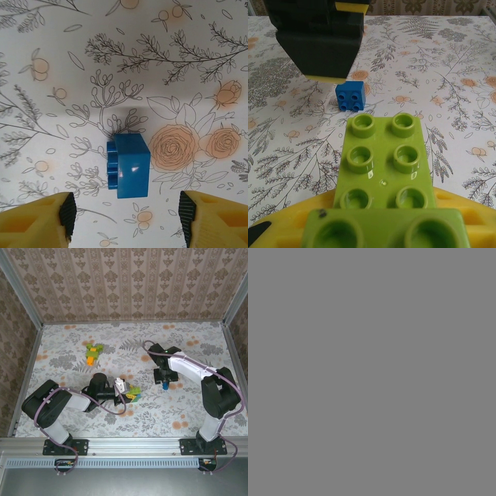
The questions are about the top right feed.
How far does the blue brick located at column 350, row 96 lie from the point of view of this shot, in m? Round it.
0.24 meters

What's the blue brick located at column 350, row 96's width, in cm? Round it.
3 centimeters

